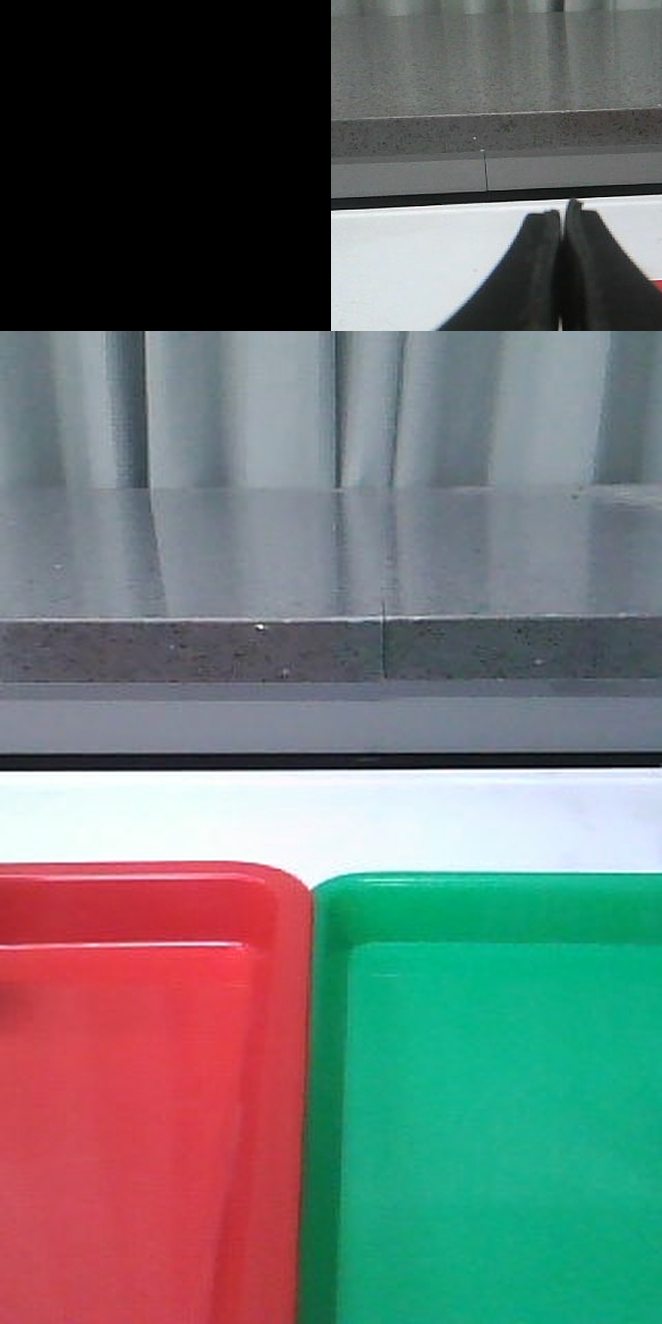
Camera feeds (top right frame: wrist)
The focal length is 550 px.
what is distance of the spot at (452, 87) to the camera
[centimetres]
about 64.1 cm

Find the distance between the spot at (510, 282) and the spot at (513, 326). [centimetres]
about 1.4 cm

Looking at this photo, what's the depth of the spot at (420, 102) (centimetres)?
about 59.5 cm

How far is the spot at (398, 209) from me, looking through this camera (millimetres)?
about 588 mm

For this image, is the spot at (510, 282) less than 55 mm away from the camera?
no

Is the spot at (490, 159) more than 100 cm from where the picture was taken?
no

